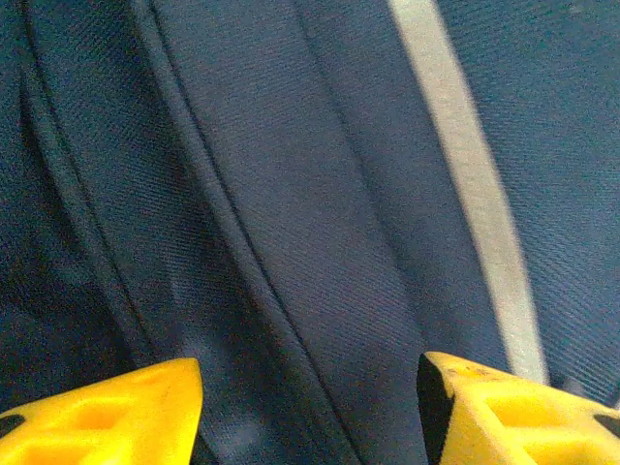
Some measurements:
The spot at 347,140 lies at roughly 0.104 m from the camera.
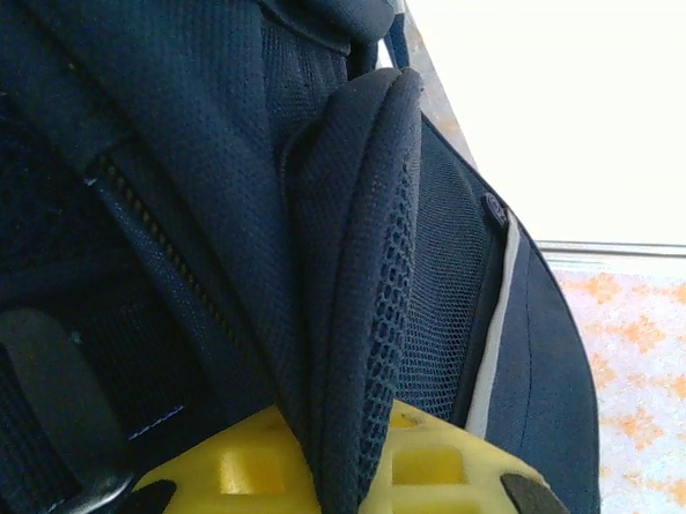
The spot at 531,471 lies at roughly 0.063 m from the camera.
